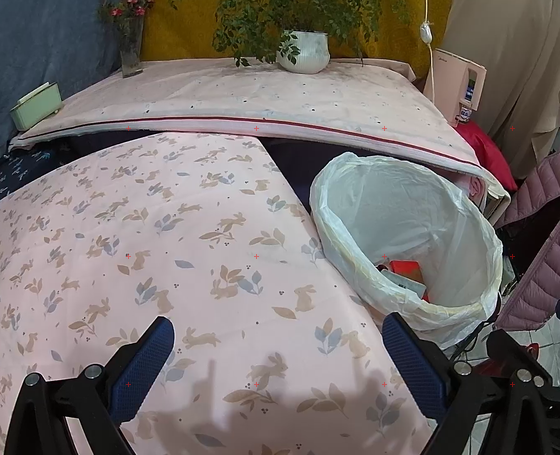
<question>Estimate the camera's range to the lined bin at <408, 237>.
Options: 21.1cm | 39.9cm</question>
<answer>39.9cm</answer>
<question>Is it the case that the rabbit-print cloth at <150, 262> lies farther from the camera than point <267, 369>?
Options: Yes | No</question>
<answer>Yes</answer>
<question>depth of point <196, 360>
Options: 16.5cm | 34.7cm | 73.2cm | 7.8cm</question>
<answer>16.5cm</answer>
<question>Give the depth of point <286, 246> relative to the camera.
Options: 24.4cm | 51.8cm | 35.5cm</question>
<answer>24.4cm</answer>
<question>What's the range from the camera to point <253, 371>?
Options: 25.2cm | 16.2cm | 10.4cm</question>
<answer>16.2cm</answer>
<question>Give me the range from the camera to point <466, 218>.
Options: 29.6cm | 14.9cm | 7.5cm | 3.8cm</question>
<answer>29.6cm</answer>
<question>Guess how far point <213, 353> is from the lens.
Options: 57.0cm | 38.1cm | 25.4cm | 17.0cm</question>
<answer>17.0cm</answer>
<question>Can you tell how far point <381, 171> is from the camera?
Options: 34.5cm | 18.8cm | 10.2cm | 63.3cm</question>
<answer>34.5cm</answer>
